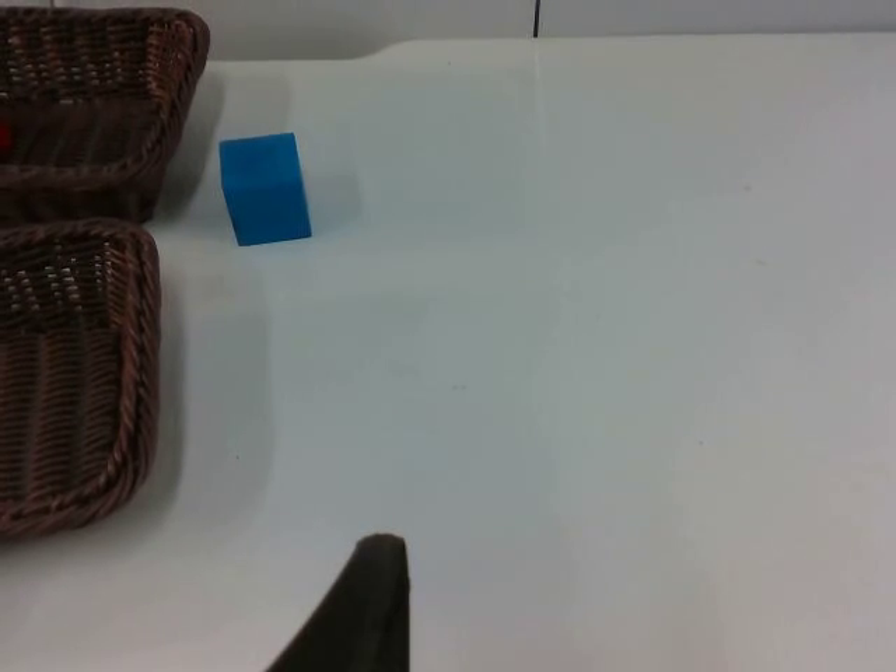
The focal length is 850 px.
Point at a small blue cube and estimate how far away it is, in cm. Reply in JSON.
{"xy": [262, 188], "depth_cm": 53.0}
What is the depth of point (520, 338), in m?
0.509
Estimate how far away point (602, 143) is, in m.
0.629
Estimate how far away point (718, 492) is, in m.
0.439
